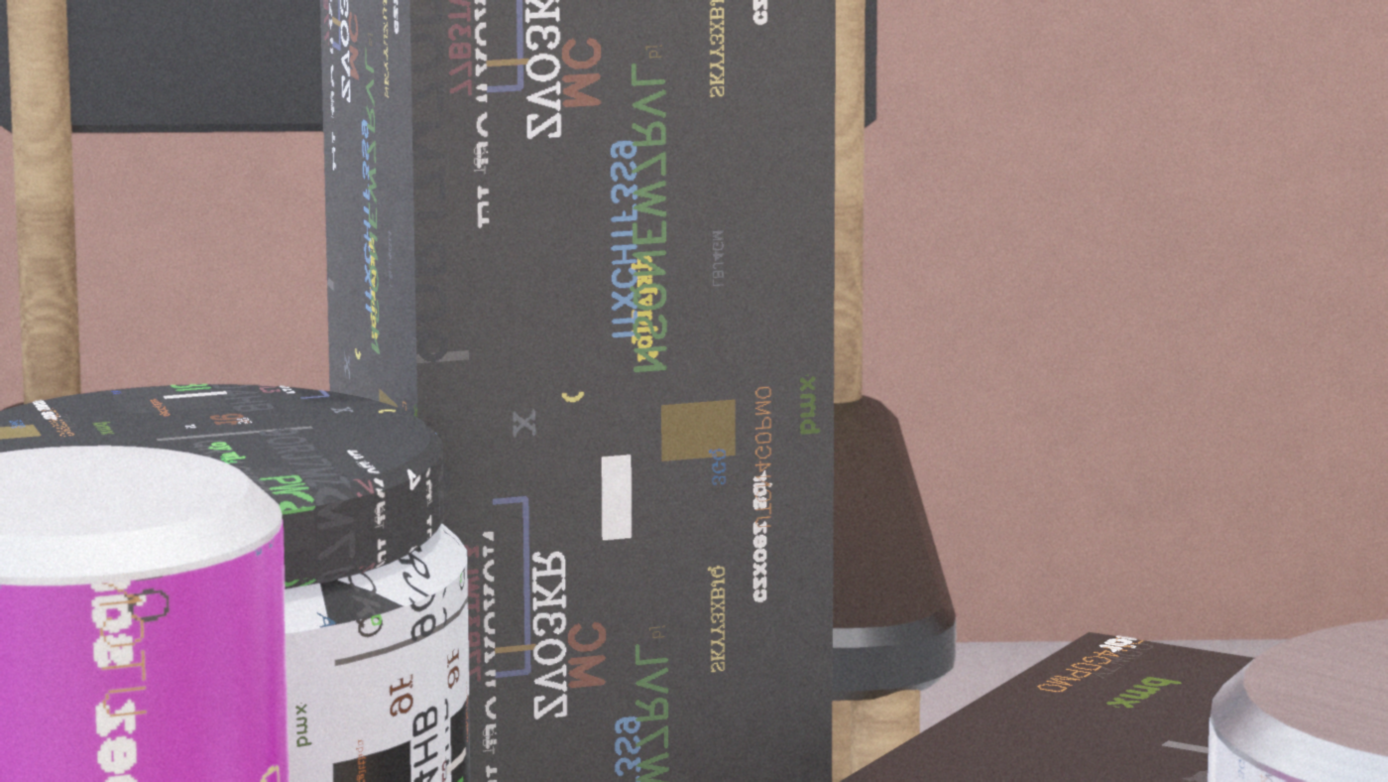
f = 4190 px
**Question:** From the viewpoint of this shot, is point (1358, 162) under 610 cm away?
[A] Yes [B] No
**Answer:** A

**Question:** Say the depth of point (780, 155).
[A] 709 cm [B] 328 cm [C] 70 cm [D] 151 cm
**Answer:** C

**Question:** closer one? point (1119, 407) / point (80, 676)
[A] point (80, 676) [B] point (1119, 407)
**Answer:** A

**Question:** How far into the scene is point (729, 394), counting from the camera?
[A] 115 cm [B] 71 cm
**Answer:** B

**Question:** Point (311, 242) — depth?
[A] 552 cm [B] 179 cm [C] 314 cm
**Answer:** C

